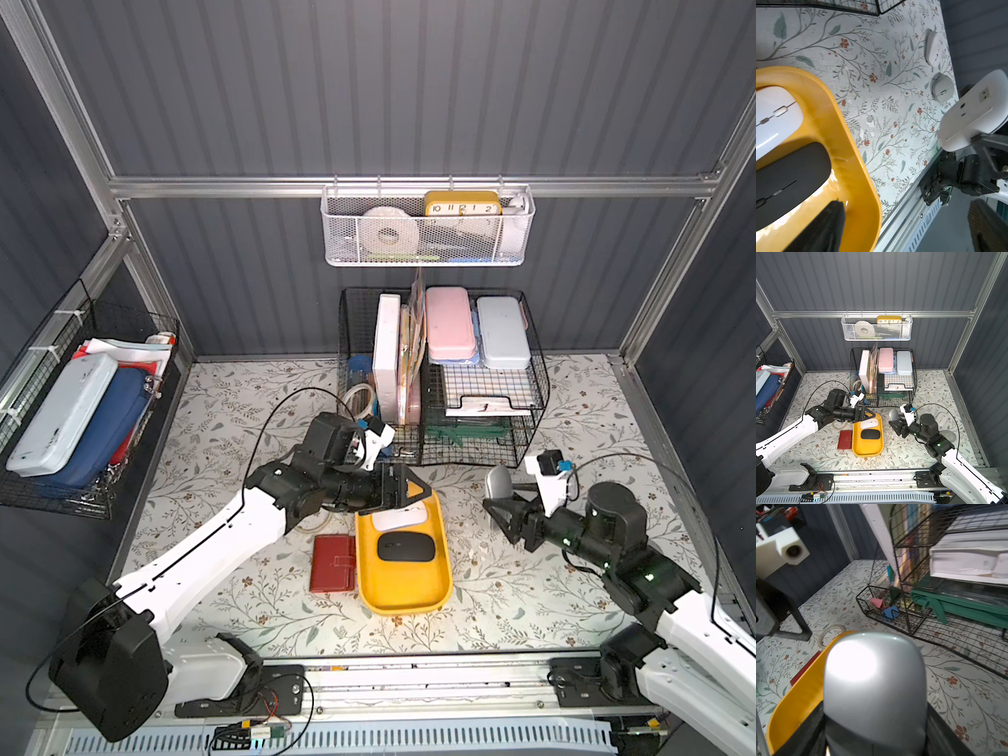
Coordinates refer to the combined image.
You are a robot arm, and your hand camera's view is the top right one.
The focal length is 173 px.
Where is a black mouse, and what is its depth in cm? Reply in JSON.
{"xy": [776, 185], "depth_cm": 18.3}
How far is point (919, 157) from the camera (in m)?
0.43
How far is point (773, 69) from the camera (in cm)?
15.6
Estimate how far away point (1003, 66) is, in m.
0.58
